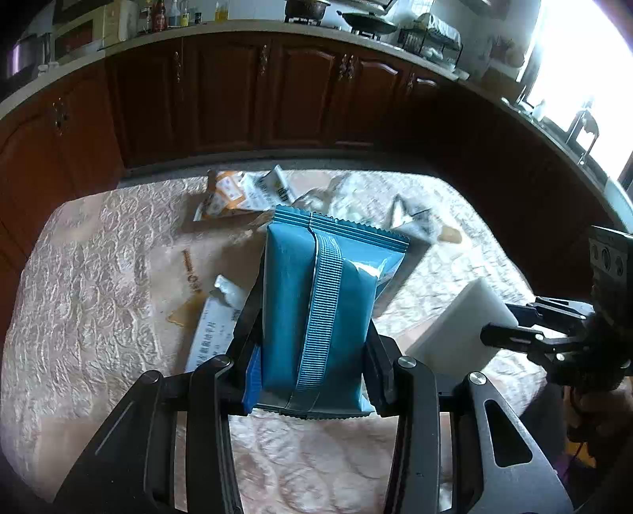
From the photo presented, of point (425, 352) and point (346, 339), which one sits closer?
point (346, 339)

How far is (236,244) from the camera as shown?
275mm

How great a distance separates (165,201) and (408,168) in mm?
1683

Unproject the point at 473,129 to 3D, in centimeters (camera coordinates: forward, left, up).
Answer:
(113.5, -100.6, 82.1)

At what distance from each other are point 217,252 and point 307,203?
120 mm

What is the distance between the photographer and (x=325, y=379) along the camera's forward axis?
87 mm

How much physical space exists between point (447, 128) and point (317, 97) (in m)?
0.931

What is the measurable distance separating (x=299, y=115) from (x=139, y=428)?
136.9 centimetres

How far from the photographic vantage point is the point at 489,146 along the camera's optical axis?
3.505 ft

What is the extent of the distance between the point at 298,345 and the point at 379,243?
54 millimetres

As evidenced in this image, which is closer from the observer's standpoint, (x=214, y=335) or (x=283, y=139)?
(x=214, y=335)

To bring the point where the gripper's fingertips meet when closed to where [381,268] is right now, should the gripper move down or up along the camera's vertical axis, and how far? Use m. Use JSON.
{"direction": "up", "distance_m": 0.032}

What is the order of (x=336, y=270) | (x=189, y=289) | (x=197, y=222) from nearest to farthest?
(x=336, y=270) < (x=189, y=289) < (x=197, y=222)

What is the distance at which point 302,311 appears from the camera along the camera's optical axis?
8.6 cm

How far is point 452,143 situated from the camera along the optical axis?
4.377ft

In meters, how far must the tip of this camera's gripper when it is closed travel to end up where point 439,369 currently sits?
0.112

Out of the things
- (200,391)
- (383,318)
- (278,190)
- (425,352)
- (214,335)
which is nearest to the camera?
(200,391)

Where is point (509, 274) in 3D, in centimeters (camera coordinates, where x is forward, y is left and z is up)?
(32.6, -34.1, -2.4)

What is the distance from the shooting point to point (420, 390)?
63 millimetres

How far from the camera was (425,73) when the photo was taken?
3.430ft

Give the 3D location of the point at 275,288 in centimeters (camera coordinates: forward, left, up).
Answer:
(8.6, 1.4, -1.0)

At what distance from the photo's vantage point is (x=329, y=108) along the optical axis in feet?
3.783

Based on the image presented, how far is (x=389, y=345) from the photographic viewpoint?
0.307 ft

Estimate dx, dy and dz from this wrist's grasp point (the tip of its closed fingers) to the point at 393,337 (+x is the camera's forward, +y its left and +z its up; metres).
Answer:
(0.109, -0.084, -0.047)

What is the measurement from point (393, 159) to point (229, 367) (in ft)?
5.958

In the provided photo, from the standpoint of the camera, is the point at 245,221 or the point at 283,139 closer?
the point at 245,221

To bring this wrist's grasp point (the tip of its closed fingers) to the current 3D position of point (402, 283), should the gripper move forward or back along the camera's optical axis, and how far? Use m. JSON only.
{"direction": "forward", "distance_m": 0.075}
